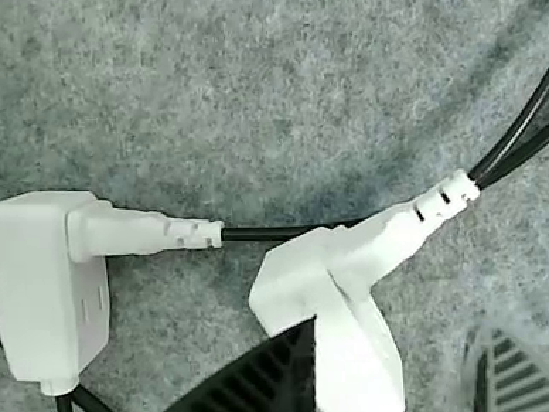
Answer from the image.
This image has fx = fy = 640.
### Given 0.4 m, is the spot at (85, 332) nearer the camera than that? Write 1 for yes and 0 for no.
1

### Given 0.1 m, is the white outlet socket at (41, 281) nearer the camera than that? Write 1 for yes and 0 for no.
0

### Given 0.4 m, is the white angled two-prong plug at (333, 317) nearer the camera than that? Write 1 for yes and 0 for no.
1

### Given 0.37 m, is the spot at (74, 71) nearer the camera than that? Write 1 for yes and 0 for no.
1

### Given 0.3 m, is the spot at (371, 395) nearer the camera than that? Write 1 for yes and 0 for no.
1

